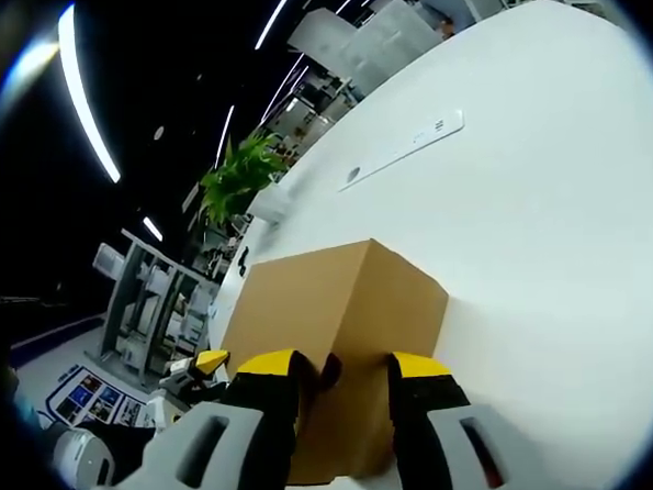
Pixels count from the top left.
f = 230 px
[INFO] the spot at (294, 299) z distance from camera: 16 cm
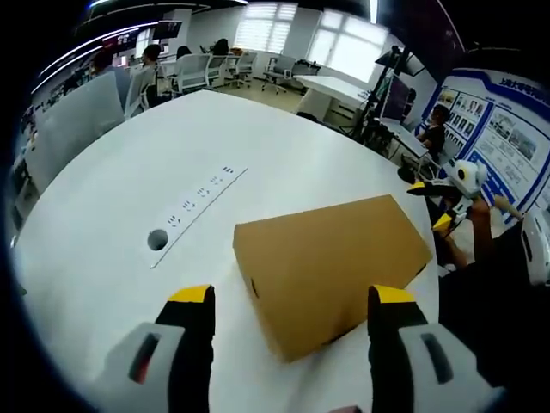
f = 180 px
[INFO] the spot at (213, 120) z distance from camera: 52 cm
